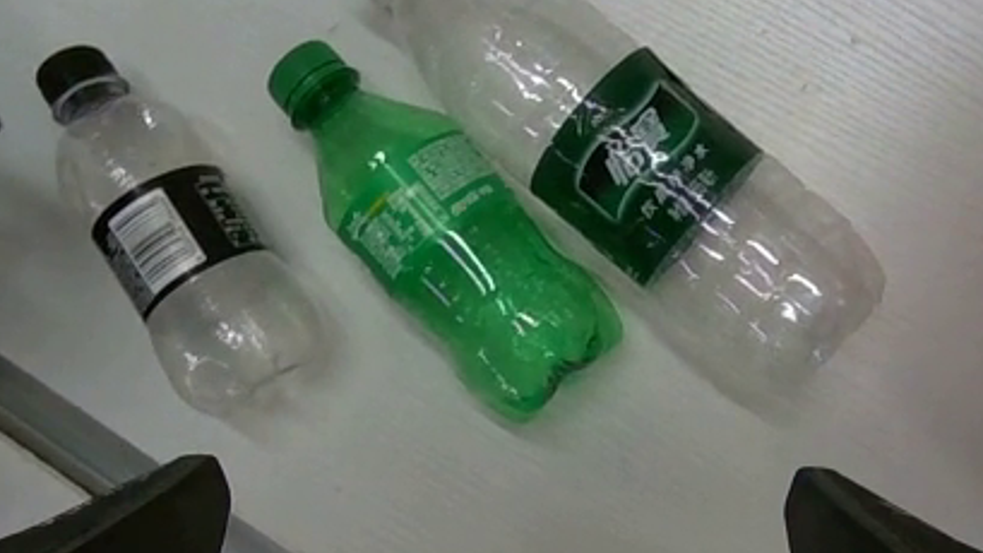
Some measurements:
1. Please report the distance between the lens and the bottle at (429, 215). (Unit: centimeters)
approx. 32.8 cm
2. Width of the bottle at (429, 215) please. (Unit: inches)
approx. 2.2 in
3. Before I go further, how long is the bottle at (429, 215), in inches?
approx. 6.3 in
